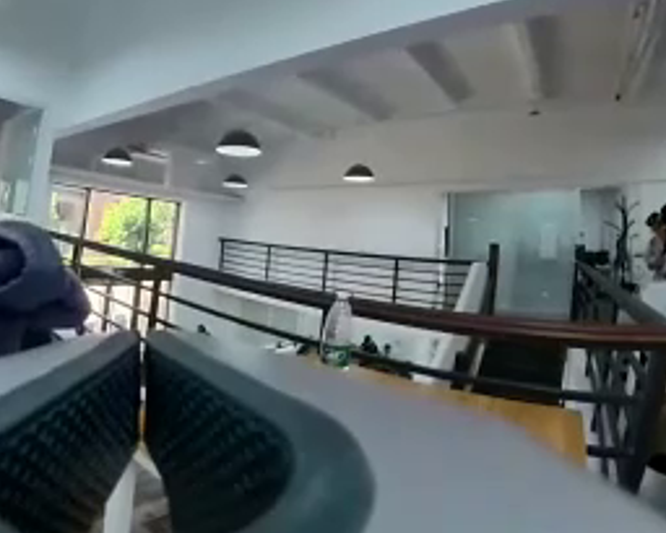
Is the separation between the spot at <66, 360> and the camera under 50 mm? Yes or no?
no

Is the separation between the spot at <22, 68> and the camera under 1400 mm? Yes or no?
no

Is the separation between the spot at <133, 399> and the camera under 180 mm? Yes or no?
yes

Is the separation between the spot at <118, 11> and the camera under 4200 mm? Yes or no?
yes

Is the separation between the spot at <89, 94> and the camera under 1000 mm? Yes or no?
no

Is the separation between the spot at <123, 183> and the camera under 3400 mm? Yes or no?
no

